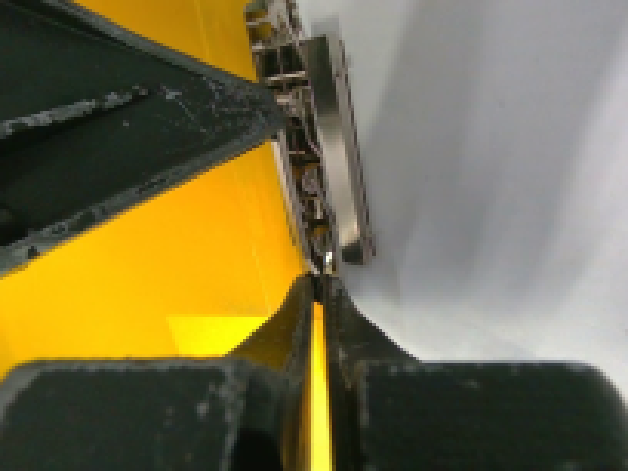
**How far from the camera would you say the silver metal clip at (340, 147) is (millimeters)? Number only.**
133

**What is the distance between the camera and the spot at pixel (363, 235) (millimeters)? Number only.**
141

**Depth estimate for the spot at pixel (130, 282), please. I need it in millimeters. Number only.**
212

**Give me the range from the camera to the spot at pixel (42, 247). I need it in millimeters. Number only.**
82

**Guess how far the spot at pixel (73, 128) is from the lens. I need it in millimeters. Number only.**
90

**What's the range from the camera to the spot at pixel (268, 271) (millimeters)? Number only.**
172

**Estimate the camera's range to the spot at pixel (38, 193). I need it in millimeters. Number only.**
83

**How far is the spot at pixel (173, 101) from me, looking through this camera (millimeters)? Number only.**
109

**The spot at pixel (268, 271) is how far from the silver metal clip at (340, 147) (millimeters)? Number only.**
63

